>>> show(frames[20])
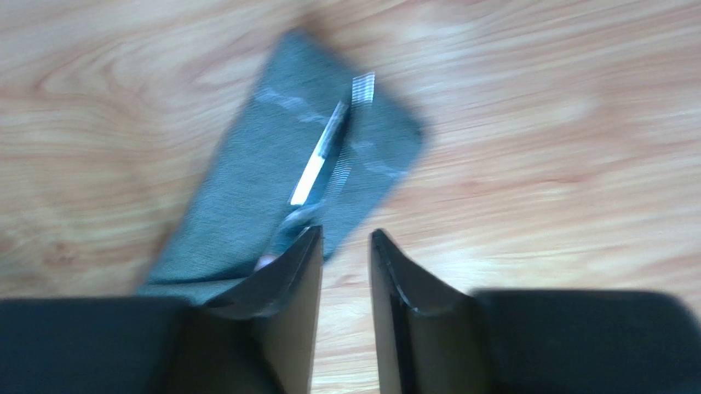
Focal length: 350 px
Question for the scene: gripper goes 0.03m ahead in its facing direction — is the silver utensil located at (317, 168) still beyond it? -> Yes
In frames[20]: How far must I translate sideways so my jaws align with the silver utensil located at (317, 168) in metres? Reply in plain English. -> 0.015m left or so.
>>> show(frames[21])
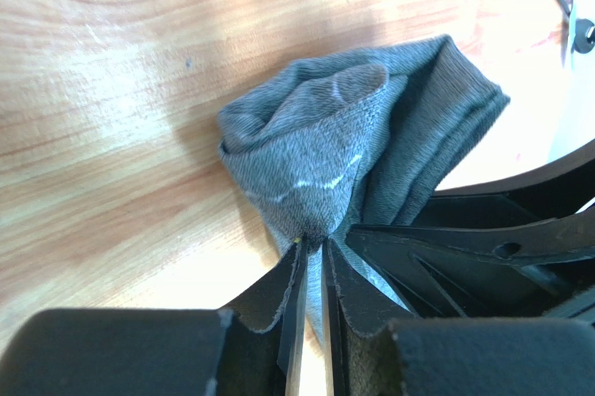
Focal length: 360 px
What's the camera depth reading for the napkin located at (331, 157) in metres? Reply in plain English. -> 0.127m or so.
